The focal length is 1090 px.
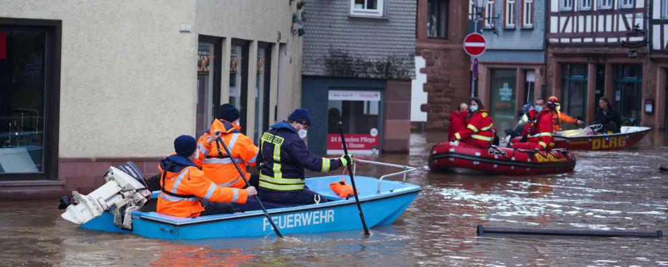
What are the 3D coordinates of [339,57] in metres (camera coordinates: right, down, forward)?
(0.12, -1.65, 23.64)

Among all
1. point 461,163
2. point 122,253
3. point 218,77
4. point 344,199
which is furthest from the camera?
point 461,163

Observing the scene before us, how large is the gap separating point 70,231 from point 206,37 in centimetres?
517

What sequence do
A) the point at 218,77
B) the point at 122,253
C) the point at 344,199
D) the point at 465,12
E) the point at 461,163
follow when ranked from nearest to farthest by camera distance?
the point at 122,253
the point at 344,199
the point at 218,77
the point at 461,163
the point at 465,12

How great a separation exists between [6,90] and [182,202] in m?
4.76

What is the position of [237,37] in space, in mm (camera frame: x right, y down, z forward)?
(-1583, -1561, 17828)

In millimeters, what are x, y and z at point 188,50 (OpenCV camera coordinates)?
(-2120, -1207, 15914)

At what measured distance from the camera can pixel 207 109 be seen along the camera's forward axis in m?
17.2

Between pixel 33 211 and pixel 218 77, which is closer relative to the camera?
pixel 33 211

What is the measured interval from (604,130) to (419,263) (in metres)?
18.2

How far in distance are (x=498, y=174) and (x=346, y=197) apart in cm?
806

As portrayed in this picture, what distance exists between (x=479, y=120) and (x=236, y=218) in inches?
376

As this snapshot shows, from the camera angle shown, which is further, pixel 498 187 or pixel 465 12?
pixel 465 12

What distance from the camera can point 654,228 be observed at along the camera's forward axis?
14141 mm

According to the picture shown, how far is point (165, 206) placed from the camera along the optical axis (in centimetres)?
1174

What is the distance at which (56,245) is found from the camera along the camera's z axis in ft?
37.7

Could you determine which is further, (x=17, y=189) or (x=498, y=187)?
(x=498, y=187)

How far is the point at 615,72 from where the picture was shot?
127ft

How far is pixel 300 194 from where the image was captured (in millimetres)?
12664

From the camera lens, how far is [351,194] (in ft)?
45.0

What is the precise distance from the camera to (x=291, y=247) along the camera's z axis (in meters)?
11.8

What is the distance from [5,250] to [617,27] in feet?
99.3

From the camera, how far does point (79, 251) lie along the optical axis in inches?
436
